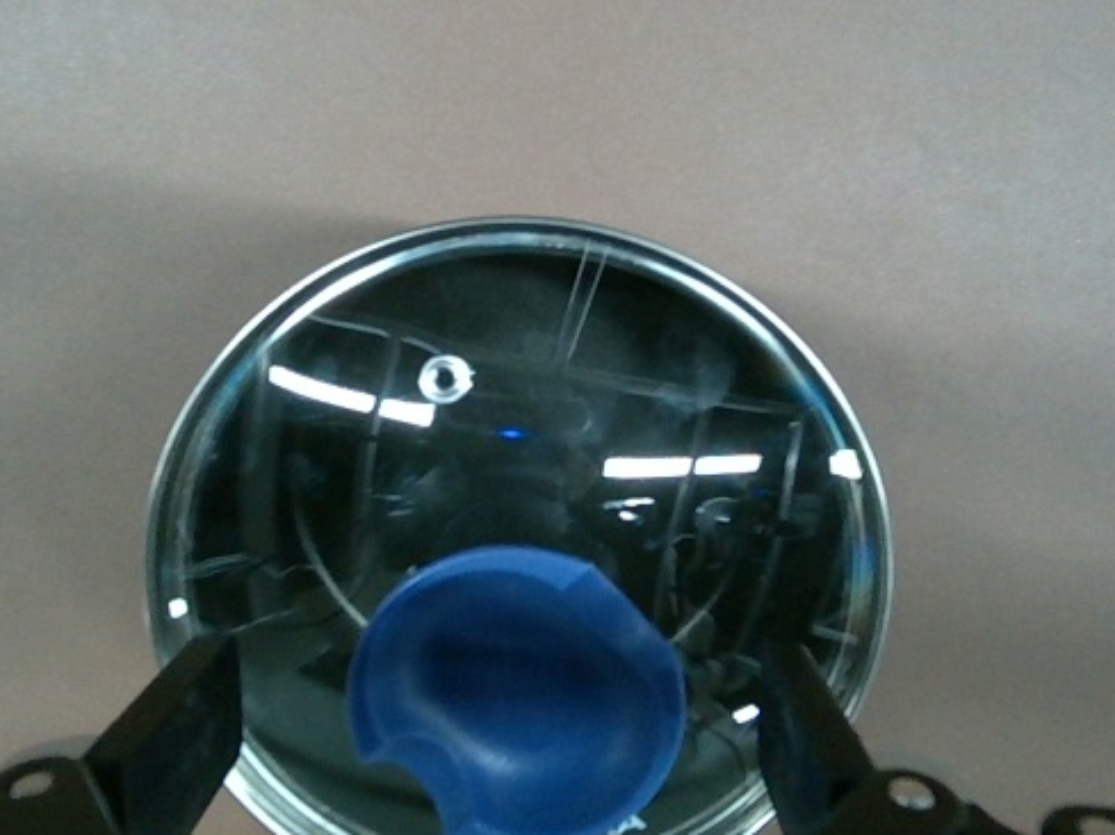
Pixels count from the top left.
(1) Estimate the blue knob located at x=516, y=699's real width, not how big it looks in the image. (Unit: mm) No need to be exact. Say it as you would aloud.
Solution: fifty-eight millimetres
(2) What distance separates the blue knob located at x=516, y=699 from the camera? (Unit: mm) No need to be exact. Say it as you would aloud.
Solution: one hundred fifty-eight millimetres
